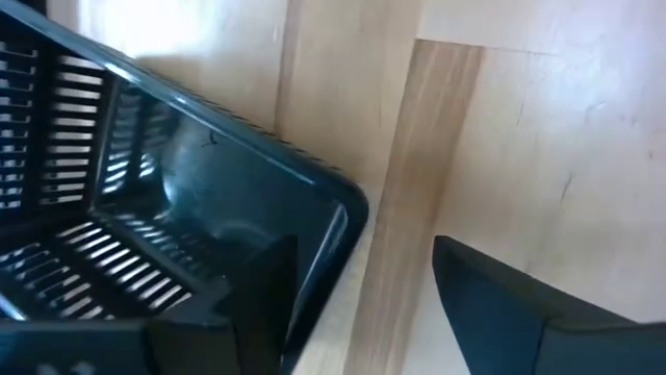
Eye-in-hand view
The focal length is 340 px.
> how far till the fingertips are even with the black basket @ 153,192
Around 6.8 cm
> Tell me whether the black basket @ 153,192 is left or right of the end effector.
Left
